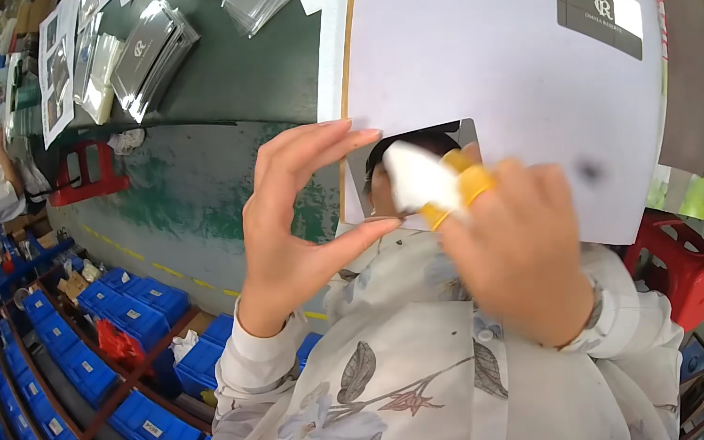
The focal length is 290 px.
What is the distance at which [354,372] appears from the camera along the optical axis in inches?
7.62

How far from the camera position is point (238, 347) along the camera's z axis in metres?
0.230

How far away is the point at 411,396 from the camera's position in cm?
16.6

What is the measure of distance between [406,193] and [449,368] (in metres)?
0.132

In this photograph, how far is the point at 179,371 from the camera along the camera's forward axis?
0.982 metres

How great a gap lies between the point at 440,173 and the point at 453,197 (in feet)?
0.055

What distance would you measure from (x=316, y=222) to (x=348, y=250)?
0.352ft

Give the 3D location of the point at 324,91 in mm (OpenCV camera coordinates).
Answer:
(-21, -90, 190)

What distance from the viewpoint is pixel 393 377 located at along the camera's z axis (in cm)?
18.2

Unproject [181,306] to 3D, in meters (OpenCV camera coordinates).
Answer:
(-0.964, 0.482, 1.358)

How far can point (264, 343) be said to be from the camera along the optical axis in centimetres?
22.5

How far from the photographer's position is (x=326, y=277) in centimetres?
19.3

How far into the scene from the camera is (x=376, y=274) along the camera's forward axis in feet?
1.111

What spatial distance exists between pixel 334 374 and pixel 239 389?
0.131 meters

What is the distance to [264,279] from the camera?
0.185 meters

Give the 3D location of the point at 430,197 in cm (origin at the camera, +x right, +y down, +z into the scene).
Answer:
(4.4, -1.3, 15.8)
